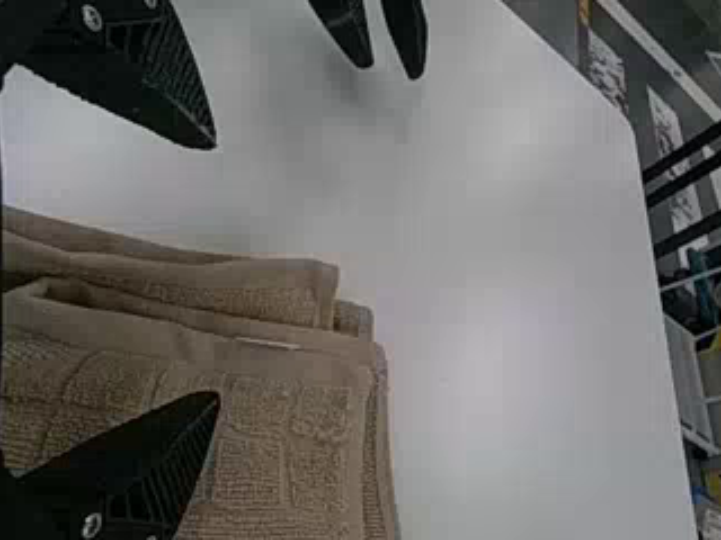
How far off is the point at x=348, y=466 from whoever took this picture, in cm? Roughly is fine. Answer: 22 centimetres
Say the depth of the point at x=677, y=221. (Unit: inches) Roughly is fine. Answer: 110 inches
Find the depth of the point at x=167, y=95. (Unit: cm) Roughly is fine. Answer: 16 centimetres
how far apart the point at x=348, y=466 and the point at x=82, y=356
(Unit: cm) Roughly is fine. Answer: 11 centimetres
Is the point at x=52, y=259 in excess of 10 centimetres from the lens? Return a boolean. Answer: True
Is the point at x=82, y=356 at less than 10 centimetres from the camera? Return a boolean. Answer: False
